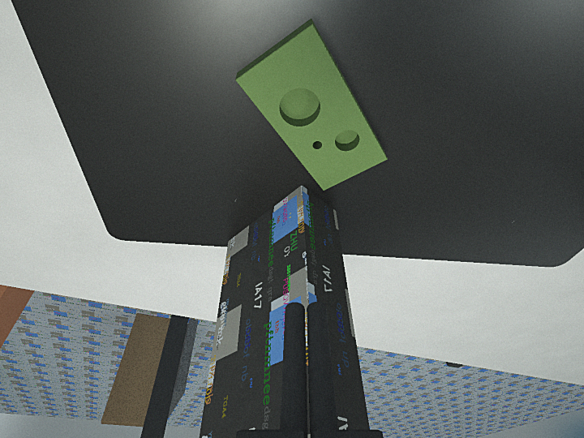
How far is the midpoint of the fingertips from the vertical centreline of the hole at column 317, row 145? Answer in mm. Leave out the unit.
49
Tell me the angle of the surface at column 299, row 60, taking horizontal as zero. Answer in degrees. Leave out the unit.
0
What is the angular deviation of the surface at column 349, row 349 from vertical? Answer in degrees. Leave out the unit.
0
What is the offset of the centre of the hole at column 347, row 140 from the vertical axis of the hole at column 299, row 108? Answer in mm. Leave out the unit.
54
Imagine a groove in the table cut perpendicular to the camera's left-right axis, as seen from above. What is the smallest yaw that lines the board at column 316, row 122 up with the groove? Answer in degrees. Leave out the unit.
33
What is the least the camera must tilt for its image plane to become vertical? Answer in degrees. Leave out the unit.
44
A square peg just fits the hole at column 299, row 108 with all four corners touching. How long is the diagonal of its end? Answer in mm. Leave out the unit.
34
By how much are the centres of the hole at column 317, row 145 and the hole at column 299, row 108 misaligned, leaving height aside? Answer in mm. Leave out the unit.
40
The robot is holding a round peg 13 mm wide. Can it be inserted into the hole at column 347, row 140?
Yes.
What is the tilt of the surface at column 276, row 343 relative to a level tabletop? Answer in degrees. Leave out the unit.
90
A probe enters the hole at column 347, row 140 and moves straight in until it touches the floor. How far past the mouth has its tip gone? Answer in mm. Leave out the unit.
12
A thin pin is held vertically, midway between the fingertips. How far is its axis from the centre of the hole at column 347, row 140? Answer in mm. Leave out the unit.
63
